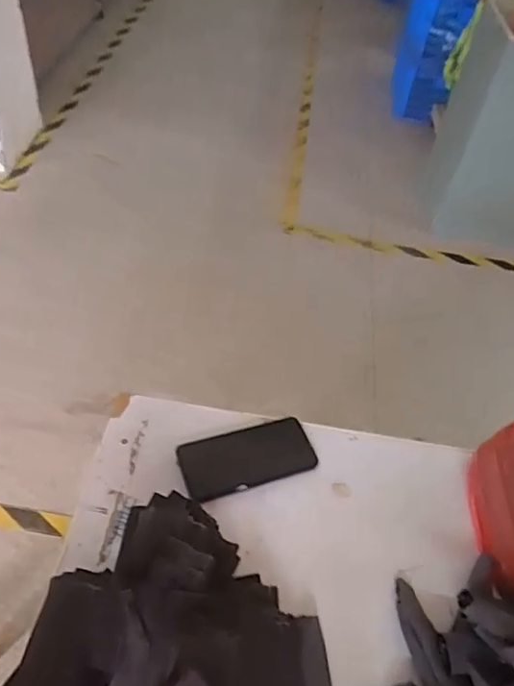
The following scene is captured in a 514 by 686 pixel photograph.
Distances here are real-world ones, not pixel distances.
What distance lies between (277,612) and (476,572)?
23.1cm

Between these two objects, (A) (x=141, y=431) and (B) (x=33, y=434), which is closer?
(A) (x=141, y=431)

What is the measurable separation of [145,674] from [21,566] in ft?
3.267

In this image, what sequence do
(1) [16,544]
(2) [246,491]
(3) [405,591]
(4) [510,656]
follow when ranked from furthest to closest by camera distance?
(1) [16,544] > (2) [246,491] > (3) [405,591] > (4) [510,656]

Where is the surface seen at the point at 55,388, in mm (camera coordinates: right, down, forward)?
(-599, 136, 1647)

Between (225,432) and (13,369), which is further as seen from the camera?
(13,369)

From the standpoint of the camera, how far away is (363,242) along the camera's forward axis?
7.870 feet

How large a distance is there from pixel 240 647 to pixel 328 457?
25.7 centimetres

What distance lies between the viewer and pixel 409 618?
1.866 feet

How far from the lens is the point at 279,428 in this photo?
72.1 centimetres

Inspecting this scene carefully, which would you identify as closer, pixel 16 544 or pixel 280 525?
pixel 280 525

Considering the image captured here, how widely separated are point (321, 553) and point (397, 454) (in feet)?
0.540

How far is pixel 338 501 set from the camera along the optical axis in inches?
26.64

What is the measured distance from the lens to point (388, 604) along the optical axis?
0.598m

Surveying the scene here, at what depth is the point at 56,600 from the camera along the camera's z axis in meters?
0.539

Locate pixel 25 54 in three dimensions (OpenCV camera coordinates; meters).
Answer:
(-0.946, -1.179, 2.290)

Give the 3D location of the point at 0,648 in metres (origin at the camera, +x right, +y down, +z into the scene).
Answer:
(-0.551, 0.655, 1.180)

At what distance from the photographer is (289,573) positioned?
61.6cm

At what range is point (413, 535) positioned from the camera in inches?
25.56

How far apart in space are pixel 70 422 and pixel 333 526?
3.630ft

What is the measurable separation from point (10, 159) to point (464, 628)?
92.19 inches

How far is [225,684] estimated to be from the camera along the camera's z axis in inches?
19.31

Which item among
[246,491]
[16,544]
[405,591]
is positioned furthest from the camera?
[16,544]
